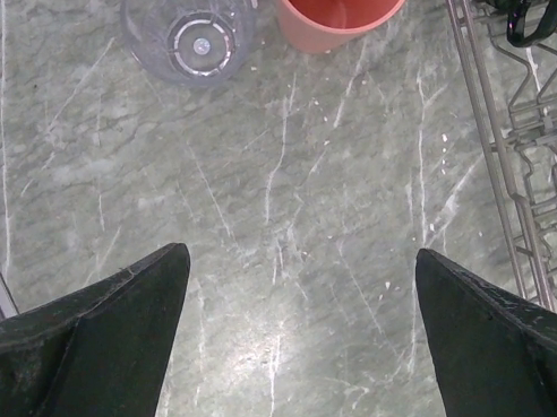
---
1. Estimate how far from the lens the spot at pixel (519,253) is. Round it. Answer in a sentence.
The camera's distance to the spot at pixel (519,253) comes out to 0.41 m.
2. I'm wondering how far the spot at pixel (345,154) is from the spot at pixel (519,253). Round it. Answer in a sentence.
In the real scene, the spot at pixel (519,253) and the spot at pixel (345,154) are separated by 0.20 m, point to point.
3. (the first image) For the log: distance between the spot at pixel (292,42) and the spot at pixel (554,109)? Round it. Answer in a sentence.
Taking depth into account, the spot at pixel (292,42) and the spot at pixel (554,109) are 0.25 m apart.
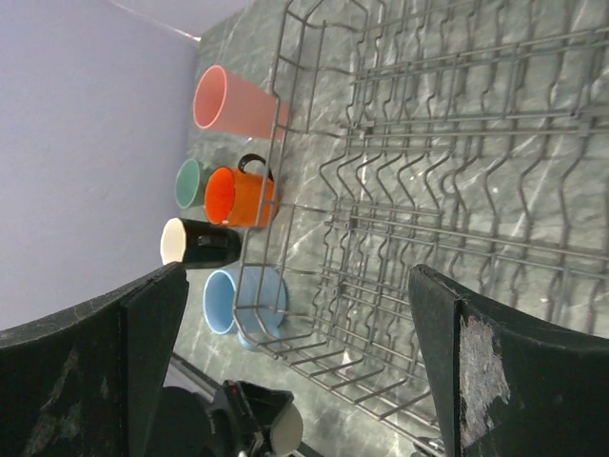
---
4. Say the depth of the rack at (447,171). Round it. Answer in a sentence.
The camera's distance to the rack at (447,171) comes out to 0.39 m.
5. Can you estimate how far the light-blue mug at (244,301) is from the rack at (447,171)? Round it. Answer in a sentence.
The 3D distance between the rack at (447,171) and the light-blue mug at (244,301) comes to 0.31 m.
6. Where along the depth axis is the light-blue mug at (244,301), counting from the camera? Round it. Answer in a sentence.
The depth of the light-blue mug at (244,301) is 0.51 m.
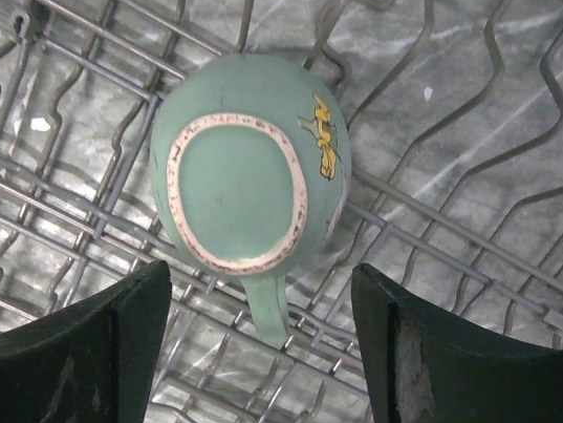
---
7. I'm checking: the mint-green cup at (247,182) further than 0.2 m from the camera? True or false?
False.
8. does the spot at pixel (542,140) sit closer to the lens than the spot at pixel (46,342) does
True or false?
False.
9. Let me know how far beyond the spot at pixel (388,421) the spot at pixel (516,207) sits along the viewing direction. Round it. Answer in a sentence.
In this image, the spot at pixel (516,207) is behind the spot at pixel (388,421) by roughly 0.09 m.
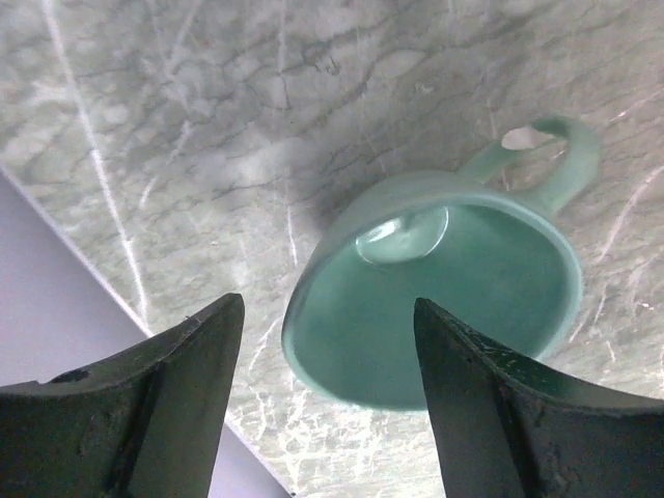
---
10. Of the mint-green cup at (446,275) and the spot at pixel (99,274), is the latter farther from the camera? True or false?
True.
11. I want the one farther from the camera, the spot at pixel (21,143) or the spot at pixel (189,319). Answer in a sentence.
In terms of distance to the camera, between the spot at pixel (21,143) and the spot at pixel (189,319) the larger belongs to the spot at pixel (21,143).
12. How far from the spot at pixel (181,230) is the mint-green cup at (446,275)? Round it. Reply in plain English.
Straight-line distance, the mint-green cup at (446,275) to the spot at pixel (181,230): 0.12 m.
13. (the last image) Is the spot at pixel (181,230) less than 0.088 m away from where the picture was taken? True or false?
False.
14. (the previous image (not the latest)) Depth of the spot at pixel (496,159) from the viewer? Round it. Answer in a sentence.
In camera coordinates, the spot at pixel (496,159) has a depth of 0.19 m.
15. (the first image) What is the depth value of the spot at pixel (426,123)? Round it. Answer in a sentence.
The distance between the lens and the spot at pixel (426,123) is 0.39 m.
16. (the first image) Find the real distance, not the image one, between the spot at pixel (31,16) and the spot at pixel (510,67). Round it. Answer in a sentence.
A straight line from the spot at pixel (31,16) to the spot at pixel (510,67) would be 0.41 m long.
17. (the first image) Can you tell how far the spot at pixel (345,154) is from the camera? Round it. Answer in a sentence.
The depth of the spot at pixel (345,154) is 0.39 m.
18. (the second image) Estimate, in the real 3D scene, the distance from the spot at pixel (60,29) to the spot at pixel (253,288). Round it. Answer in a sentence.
Going straight from the spot at pixel (60,29) to the spot at pixel (253,288) covers 0.62 m.
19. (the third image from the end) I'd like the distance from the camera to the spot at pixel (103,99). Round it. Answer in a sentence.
The spot at pixel (103,99) has a depth from the camera of 0.75 m.
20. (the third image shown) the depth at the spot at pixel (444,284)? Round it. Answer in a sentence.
Along the camera's viewing axis, the spot at pixel (444,284) is 0.21 m out.
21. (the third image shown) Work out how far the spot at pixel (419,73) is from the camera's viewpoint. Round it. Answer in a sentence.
Looking through the camera, the spot at pixel (419,73) is about 0.18 m away.
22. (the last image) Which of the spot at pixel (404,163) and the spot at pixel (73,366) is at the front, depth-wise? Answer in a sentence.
Of the spot at pixel (404,163) and the spot at pixel (73,366), the shallower in depth is the spot at pixel (404,163).
